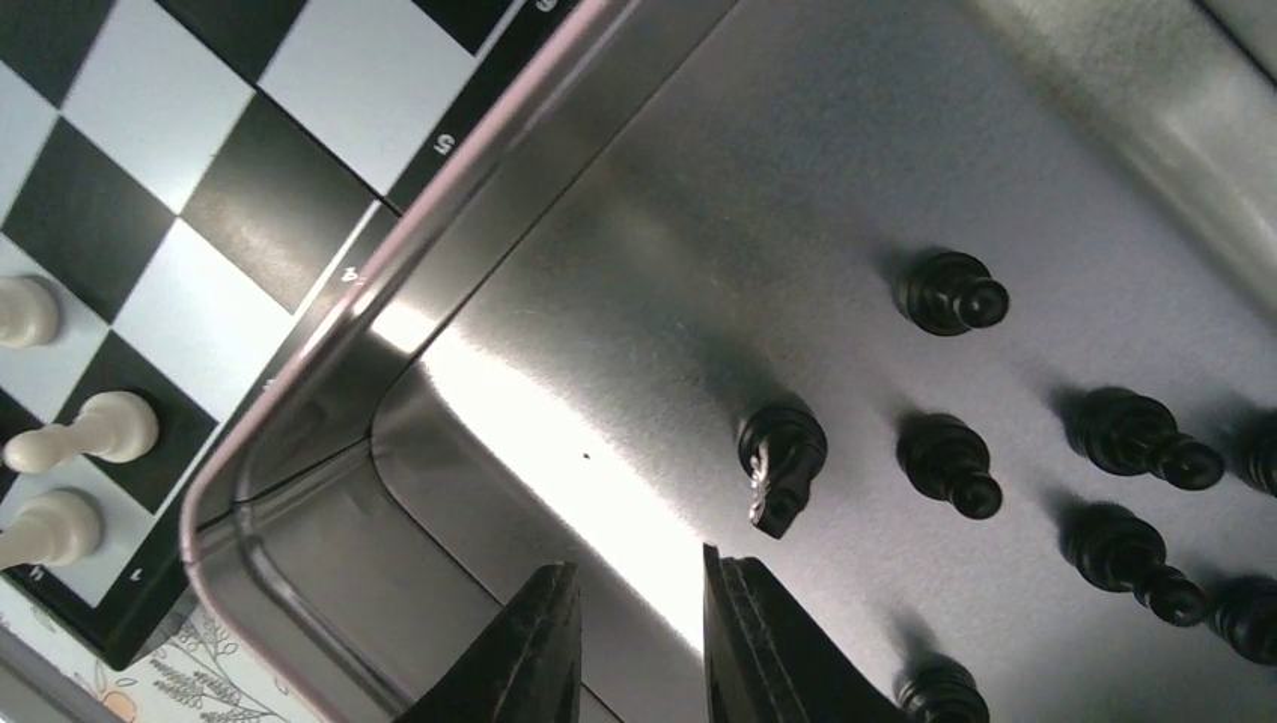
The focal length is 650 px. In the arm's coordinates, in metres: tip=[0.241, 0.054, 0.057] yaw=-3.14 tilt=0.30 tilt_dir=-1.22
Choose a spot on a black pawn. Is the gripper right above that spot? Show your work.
Black pawn: at (941, 451)
Spot straight below the gripper: (678, 489)
Error right in the image ≈ 0.051 m
Error up in the image ≈ 0.012 m
Image right, in the arm's axes = (cos(yaw), sin(yaw)) = (cos(-3.14), sin(-3.14)) = (-1.000, -0.002)
Image up, in the arm's axes = (-sin(yaw), cos(yaw)) = (0.002, -1.000)
Move = error right · image right + error up · image up = 0.051 · (-1.000, -0.002) + 0.012 · (0.002, -1.000) = (-0.051, -0.012) m
New position = tip + move = (0.241, 0.054) + (-0.051, -0.012) = (0.190, 0.042) m
Length of the move = √((-0.051)² + (-0.012)²) = 0.052 m
Lined up (within 0.02 m)? 0.052 ≥ 0.02, so no
